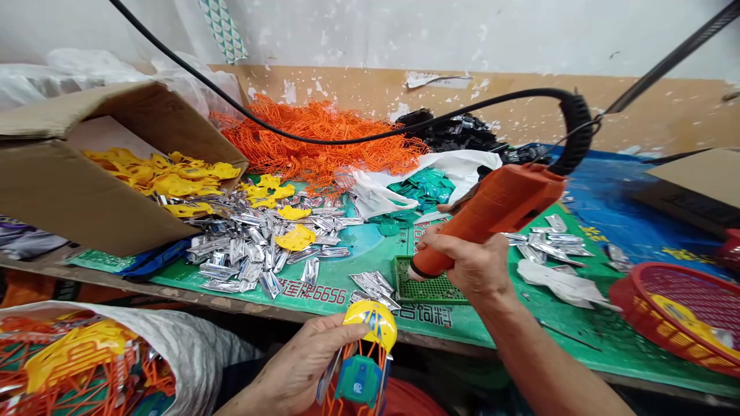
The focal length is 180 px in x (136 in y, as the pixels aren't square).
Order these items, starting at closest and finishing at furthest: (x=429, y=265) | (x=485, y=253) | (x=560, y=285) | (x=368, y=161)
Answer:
(x=485, y=253) < (x=429, y=265) < (x=560, y=285) < (x=368, y=161)

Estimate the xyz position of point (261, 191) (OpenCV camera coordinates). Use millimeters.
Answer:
(-276, -71, 507)

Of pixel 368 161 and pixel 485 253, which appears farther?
pixel 368 161

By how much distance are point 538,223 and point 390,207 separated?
37.7 centimetres

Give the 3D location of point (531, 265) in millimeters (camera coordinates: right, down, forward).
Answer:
(301, 130, 325)

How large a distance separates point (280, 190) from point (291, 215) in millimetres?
142

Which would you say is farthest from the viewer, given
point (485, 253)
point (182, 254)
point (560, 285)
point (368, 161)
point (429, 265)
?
point (368, 161)

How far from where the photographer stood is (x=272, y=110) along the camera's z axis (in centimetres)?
59.1

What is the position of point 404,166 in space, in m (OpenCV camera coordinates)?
(0.118, -0.162, 0.510)

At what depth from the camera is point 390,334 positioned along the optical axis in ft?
0.704

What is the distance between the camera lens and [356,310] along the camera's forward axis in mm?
230

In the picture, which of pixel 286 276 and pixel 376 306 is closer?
pixel 376 306

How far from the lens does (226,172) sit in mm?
465

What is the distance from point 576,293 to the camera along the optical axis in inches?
11.35

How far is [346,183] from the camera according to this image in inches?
19.21

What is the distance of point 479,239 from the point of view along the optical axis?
16.7 cm

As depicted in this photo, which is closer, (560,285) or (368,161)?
(560,285)

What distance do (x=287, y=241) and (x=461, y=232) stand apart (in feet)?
0.981

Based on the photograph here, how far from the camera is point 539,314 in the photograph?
27.4 cm

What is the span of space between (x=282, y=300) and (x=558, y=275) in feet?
1.525

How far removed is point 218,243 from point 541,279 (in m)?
0.573

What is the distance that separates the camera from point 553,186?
0.391ft

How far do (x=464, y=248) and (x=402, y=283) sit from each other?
176 mm
